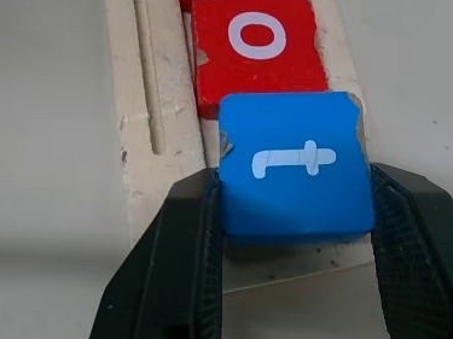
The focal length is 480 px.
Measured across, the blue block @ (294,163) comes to 3 cm.
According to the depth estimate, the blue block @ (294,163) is 9 cm from the camera.
